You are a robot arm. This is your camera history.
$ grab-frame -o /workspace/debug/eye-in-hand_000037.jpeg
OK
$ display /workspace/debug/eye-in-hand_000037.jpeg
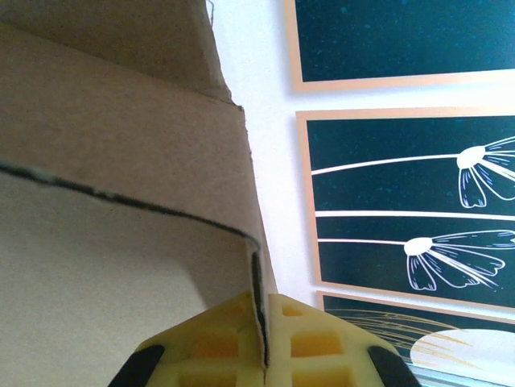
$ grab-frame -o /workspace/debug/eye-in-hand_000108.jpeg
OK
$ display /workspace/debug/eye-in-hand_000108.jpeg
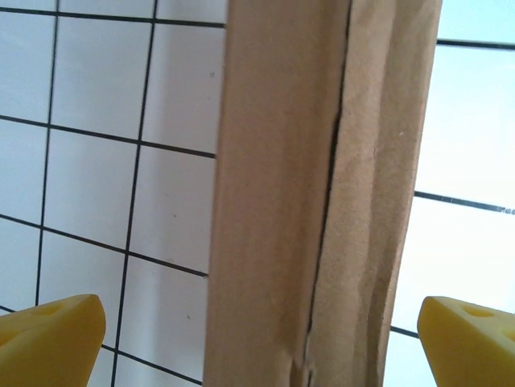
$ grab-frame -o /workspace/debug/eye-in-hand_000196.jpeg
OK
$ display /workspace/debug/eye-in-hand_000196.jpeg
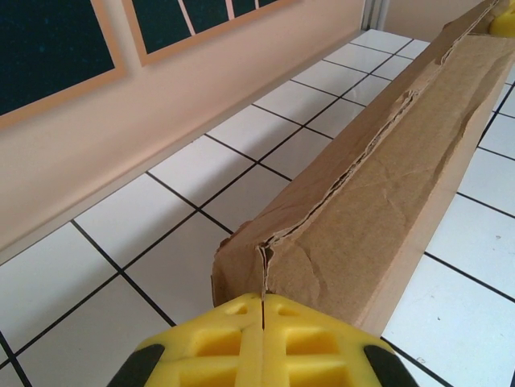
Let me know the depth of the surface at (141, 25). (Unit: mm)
351 millimetres

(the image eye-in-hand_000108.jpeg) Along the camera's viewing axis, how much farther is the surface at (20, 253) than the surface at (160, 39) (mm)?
64 millimetres

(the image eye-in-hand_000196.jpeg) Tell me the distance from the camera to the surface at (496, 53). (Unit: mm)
225 millimetres

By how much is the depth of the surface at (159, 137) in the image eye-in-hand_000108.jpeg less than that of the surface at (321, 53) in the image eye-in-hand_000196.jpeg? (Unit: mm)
357 millimetres

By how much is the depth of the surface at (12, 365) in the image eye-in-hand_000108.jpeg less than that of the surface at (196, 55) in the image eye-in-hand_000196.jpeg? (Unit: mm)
362 millimetres

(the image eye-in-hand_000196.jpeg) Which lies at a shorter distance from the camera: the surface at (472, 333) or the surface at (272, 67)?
the surface at (472, 333)

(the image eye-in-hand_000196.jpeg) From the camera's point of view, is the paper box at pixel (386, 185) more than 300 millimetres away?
no

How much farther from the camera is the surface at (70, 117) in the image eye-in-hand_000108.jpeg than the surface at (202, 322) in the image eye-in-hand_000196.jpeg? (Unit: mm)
216 millimetres

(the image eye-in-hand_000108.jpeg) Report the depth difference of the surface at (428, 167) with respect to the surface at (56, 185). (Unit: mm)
-88 millimetres

